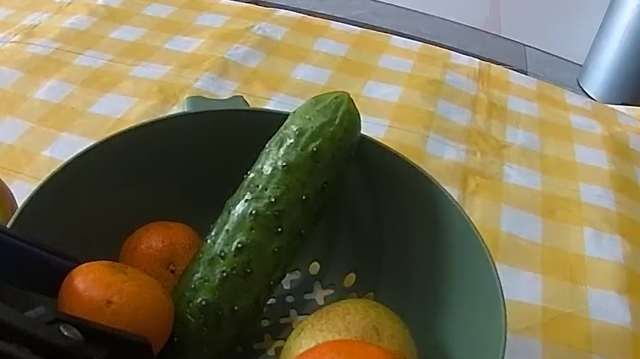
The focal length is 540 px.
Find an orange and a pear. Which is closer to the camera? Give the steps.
Orange: at (115, 303), depth ~ 17.3 cm
Pear: at (354, 320), depth ~ 20.8 cm
Comparison: 17.3 < 20.8
Closer: orange
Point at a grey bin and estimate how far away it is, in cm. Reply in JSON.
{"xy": [635, 35], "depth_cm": 122.4}
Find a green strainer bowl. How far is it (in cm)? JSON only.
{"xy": [426, 264], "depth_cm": 24.7}
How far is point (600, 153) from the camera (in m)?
0.429
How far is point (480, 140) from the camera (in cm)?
41.2
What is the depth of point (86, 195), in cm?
22.4
